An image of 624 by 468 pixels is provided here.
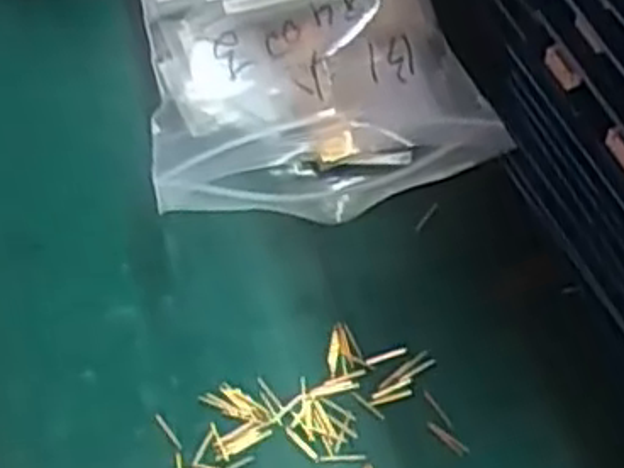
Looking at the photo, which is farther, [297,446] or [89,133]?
[89,133]

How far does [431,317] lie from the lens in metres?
0.40

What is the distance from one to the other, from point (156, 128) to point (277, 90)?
52 millimetres

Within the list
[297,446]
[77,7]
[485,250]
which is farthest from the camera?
[77,7]

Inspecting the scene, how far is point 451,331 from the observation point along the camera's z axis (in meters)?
0.40

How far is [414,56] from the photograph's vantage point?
420 millimetres

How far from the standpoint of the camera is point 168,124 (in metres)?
0.43

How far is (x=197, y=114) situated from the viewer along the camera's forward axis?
429 millimetres

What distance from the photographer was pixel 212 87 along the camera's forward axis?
42.9cm

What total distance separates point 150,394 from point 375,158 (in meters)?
0.13

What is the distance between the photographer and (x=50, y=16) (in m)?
0.51

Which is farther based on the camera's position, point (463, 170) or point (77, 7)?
point (77, 7)

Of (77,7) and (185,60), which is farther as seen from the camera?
(77,7)

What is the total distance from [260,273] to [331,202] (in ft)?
0.14

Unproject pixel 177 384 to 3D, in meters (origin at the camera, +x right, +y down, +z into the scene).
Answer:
(-0.050, 0.055, 0.385)

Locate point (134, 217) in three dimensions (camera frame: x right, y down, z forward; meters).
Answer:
(-0.072, -0.007, 0.423)

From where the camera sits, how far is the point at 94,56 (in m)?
0.48

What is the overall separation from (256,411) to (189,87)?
5.61 inches

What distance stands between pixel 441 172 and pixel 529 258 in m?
0.05

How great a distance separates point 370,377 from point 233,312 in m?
0.06

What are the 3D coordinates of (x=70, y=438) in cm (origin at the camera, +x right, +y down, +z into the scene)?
(-8.7, 7.3, 37.5)

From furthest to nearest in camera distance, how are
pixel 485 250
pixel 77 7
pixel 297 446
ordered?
pixel 77 7 > pixel 485 250 > pixel 297 446

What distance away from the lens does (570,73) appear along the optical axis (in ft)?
1.14
